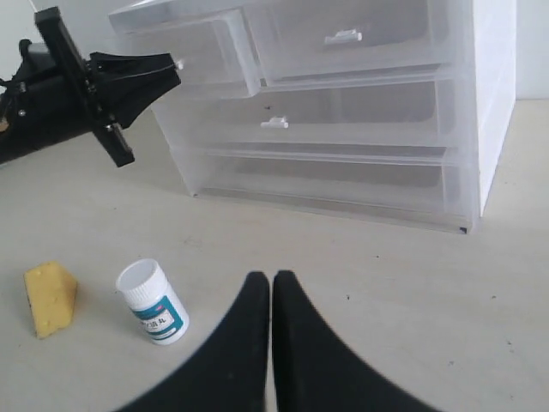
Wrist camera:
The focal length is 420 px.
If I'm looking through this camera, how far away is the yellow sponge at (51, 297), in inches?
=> 17 inches
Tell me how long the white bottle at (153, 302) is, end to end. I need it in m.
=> 0.08 metres
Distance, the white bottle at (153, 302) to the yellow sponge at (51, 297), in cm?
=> 16 centimetres
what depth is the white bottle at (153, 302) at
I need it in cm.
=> 34 centimetres
